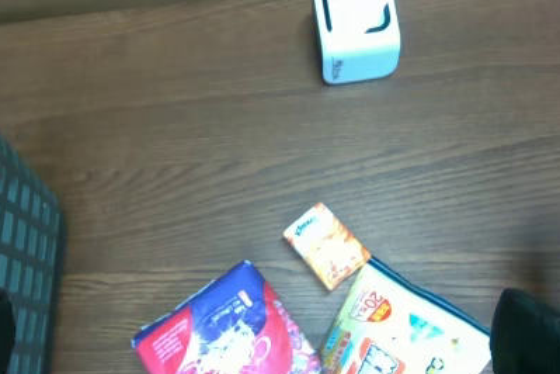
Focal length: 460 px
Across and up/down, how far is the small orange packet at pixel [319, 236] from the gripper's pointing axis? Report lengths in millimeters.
Right: 76 millimeters, down: 207 millimeters
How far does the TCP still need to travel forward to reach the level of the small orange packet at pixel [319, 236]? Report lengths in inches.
Approximately 12.1 inches
